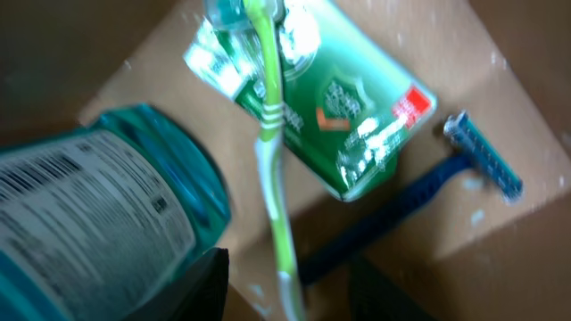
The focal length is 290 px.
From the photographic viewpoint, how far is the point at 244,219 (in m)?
0.161

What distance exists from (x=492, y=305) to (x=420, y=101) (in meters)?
0.087

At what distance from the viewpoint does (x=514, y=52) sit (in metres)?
0.114

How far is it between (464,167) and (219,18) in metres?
0.122

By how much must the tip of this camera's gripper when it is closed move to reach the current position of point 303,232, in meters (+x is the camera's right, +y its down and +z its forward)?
(0.010, 0.005, 0.062)

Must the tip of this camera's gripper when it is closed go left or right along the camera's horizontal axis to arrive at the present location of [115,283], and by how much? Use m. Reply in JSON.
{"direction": "left", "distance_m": 0.046}

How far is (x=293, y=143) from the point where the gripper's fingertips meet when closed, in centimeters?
4.5

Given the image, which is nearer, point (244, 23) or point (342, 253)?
point (244, 23)

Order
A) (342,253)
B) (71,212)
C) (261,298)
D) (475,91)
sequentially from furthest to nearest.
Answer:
(261,298) → (342,253) → (475,91) → (71,212)

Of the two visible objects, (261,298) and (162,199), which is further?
(261,298)

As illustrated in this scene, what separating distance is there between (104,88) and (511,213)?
0.697 feet

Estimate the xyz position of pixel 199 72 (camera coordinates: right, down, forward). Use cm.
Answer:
(-3.4, -3.5, 11.4)

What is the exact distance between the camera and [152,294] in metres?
0.089

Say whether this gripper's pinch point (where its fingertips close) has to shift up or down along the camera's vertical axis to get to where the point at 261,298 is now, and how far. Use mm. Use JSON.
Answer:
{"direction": "down", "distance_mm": 50}

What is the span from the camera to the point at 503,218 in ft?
0.458

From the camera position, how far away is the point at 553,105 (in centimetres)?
11.5

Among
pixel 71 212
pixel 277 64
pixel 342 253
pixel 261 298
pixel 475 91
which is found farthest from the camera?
pixel 261 298

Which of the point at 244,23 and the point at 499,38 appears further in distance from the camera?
the point at 499,38

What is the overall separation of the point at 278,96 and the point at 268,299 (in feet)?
0.422

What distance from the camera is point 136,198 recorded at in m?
0.096

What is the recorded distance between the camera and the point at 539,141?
0.127 metres

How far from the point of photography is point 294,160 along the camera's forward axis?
146 mm

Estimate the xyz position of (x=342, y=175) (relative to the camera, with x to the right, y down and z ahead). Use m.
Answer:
(0.022, 0.006, 0.116)

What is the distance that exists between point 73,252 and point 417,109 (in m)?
0.115

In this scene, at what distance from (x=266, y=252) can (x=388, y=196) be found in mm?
74

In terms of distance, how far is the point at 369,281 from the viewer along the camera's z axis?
7.1 cm

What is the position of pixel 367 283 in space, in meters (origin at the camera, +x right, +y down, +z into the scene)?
(0.020, 0.031, 0.072)
